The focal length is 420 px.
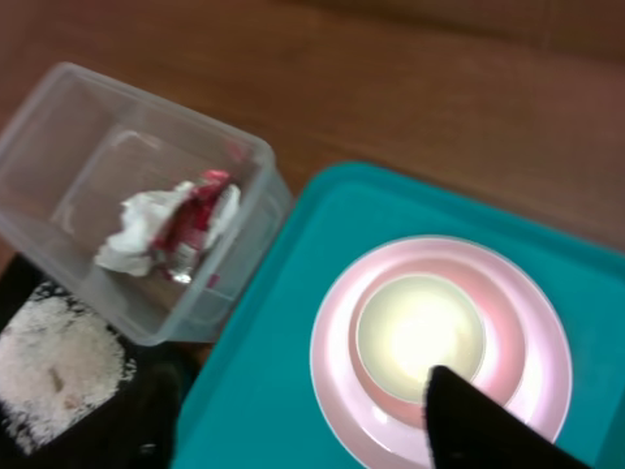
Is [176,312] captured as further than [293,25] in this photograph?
No

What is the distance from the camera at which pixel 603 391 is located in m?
0.294

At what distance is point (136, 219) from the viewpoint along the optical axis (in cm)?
39.9

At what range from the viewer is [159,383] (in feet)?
0.274

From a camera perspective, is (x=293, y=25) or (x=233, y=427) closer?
(x=233, y=427)

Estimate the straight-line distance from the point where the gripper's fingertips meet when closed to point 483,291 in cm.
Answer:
25.9

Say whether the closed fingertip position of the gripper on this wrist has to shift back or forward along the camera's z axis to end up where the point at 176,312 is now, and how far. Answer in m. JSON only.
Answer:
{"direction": "forward", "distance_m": 0.211}

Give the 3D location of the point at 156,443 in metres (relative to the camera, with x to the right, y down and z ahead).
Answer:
(-0.031, 0.041, 0.082)

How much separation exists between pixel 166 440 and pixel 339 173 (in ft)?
1.101

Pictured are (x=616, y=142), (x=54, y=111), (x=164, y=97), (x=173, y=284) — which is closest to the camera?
(x=616, y=142)

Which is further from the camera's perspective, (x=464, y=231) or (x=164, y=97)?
(x=164, y=97)

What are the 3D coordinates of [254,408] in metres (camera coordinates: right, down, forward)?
(-0.050, 0.149, 0.361)

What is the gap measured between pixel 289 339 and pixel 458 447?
304mm

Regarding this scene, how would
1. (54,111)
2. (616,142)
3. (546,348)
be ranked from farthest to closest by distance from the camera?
(54,111) > (616,142) > (546,348)

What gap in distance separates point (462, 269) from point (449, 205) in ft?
0.241

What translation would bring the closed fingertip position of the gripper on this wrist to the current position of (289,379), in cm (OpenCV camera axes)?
(-1.7, 9.0, 26.6)

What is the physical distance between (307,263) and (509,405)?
0.194m

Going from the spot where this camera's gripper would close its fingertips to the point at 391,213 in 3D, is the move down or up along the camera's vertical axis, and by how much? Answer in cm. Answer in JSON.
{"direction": "up", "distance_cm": 5.4}

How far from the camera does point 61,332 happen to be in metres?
0.448

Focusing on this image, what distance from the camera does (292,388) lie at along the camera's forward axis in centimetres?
35.8

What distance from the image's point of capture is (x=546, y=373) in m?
0.301

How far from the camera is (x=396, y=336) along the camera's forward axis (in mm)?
339

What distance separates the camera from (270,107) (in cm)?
47.2

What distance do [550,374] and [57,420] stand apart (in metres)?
0.446

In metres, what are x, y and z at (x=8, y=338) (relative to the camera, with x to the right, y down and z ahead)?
(-0.347, 0.118, 0.467)

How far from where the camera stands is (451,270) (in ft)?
1.050

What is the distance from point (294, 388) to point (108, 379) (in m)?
0.197
